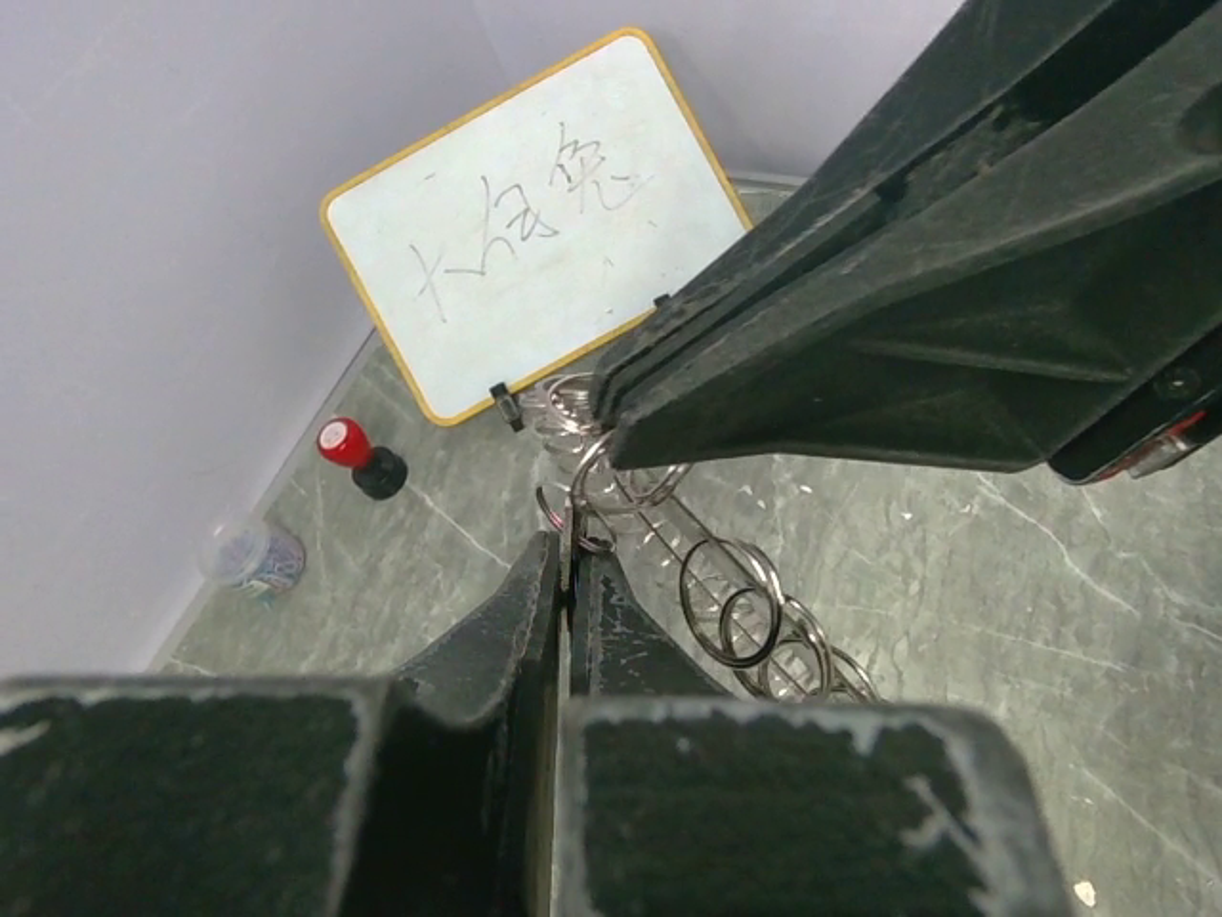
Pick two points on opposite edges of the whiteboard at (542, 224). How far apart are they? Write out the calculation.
Actual size ≈ 29.7 cm
Edges: (374, 318), (701, 136)
Size in pixels = sqrt((701 - 374)^2 + (318 - 136)^2) = 374 px
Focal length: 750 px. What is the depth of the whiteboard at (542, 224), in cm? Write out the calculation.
Depth = focal length * actual size / size in pixels = 750 * 29.7 / 374 = 59.6 cm
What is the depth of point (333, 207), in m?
0.59
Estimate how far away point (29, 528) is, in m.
0.52
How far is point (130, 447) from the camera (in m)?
0.57
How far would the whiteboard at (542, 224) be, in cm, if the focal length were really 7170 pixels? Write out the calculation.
Depth = focal length * actual size / size in pixels = 7170 * 29.7 / 374 = 569.4 cm
